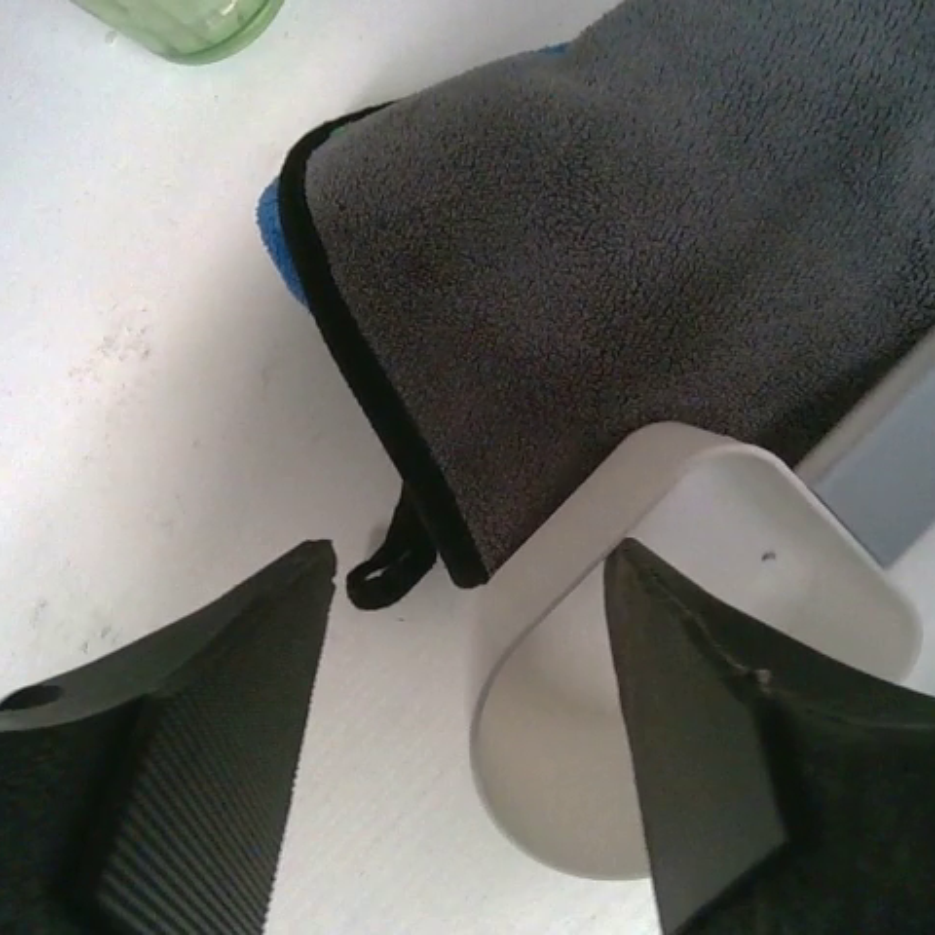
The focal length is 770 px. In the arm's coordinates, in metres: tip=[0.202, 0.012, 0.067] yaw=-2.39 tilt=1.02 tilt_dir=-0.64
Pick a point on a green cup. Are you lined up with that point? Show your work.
Green cup: at (184, 30)
Going straight down, the gripper lands at: (481, 564)
Error right in the image ≈ -0.091 m
Error up in the image ≈ 0.155 m
Image right, in the arm's axes = (cos(yaw), sin(yaw)) = (cos(-2.39), sin(-2.39)) = (-0.731, -0.683)
Image up, in the arm's axes = (-sin(yaw), cos(yaw)) = (0.683, -0.731)
Move = error right × image right + error up × image up = -0.091 × (-0.731, -0.683) + 0.155 × (0.683, -0.731) = (0.172, -0.051) m
Target = tip + move = (0.202, 0.012) + (0.172, -0.051) = (0.374, -0.039) m
Length of the move = √(0.172² + (-0.051)²) = 0.179 m
Lined up (within 0.02 m)? 0.179 ≥ 0.02, so no
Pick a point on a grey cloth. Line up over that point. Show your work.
Grey cloth: at (704, 215)
Going straight down, the gripper lands at: (481, 564)
Error right in the image ≈ 0.052 m
Error up in the image ≈ 0.070 m
Image right, in the arm's axes = (cos(yaw), sin(yaw)) = (cos(-2.39), sin(-2.39)) = (-0.731, -0.683)
Image up, in the arm's axes = (-sin(yaw), cos(yaw)) = (0.683, -0.731)
Move = error right × image right + error up × image up = 0.052 × (-0.731, -0.683) + 0.070 × (0.683, -0.731) = (0.010, -0.087) m
Target = tip + move = (0.202, 0.012) + (0.010, -0.087) = (0.212, -0.075) m
Length of the move = √(0.010² + (-0.087)²) = 0.088 m
Lined up before moving (within 0.02 m)? 0.088 ≥ 0.02, so no
